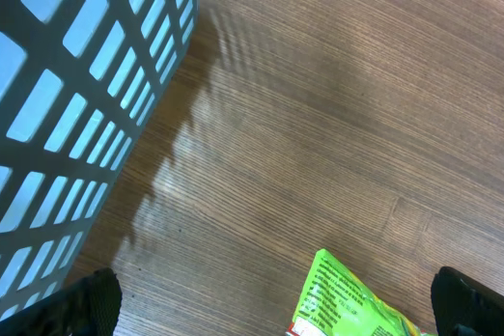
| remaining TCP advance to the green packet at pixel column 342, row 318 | 104 millimeters. |
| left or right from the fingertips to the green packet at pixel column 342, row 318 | Right. |
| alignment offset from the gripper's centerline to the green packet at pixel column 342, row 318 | Right: 52 millimeters, down: 141 millimeters. |
